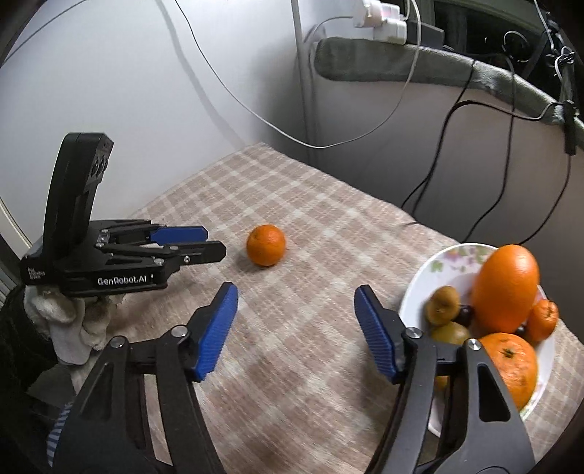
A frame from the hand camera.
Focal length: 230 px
(1) how wide the small orange at (266, 241) is? In cm, please.
Solution: 3.6 cm
(2) Compute the depth of the white floral plate in camera coordinates. In cm, please.
Solution: 15.9 cm
